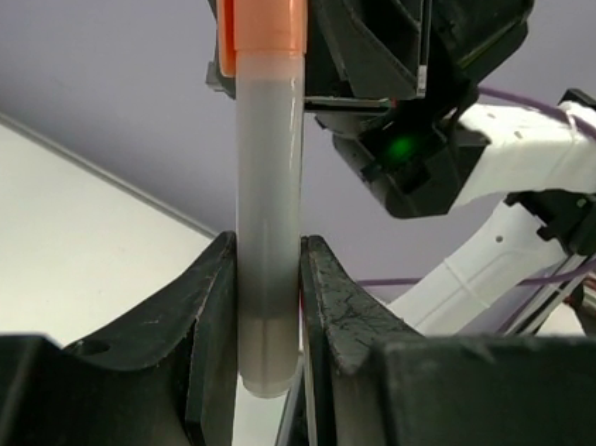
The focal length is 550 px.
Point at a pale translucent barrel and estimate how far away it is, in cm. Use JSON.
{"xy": [269, 191], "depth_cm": 12.1}
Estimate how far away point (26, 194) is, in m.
0.693
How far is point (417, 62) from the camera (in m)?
0.183
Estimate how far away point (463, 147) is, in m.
0.325
